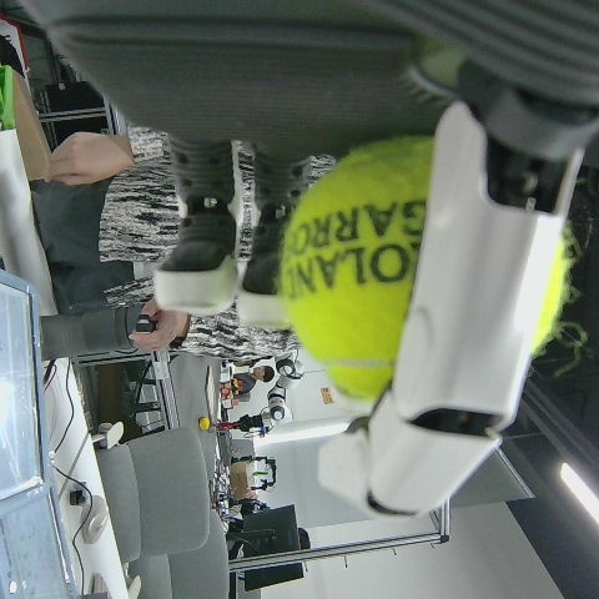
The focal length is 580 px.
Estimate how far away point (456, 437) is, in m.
0.082
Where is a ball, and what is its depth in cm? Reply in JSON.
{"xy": [353, 233], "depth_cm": 9.7}
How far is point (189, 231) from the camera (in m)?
0.164
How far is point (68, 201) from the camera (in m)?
1.153
